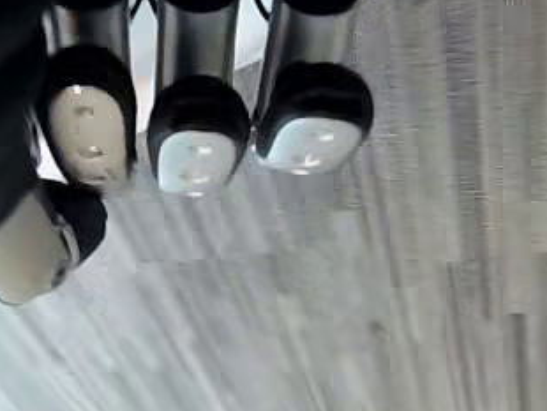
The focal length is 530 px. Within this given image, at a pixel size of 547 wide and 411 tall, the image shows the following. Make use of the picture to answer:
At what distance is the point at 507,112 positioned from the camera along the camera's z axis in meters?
0.611

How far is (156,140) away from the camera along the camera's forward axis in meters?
0.097

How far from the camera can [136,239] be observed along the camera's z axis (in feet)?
2.781

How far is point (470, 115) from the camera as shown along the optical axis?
61.7cm

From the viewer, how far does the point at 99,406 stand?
122.7cm

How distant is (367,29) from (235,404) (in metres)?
0.809

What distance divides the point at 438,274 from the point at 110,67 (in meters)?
0.745

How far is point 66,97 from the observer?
8.5 centimetres

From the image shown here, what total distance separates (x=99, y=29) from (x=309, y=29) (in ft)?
0.121

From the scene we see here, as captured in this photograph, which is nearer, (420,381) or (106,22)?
(106,22)

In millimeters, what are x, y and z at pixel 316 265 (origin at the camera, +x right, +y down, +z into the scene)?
(60, 90, 813)

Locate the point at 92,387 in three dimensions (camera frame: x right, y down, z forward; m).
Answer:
(-0.422, 0.433, 1.180)

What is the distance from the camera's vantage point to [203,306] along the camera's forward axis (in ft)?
3.024

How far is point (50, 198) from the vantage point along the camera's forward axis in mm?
89

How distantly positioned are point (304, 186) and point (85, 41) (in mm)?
633

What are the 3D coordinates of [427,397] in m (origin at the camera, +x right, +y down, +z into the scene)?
(0.257, 0.331, 0.968)

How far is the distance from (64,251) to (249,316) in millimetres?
841

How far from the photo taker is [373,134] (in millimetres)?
649

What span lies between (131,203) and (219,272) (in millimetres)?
183
